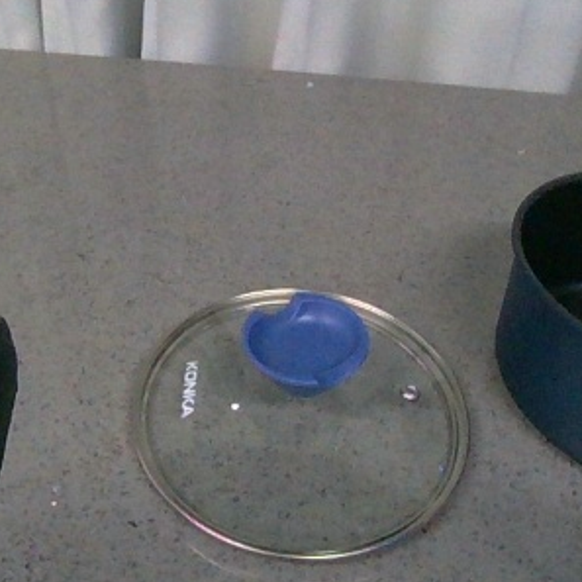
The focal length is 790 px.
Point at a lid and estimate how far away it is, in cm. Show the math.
Location: (318, 447)
Edge pixels: (138, 405), (467, 445)
Span in pixels = √((467 - 138)² + (445 - 405)²) = 331 px
Real span ≈ 16.5 cm
Distance from the camera = focal length · real span / span in pixels = 790 · 16.5 / 331 = 39.4 cm
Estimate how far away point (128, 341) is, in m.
0.444
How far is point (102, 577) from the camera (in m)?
0.323
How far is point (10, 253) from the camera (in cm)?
51.3
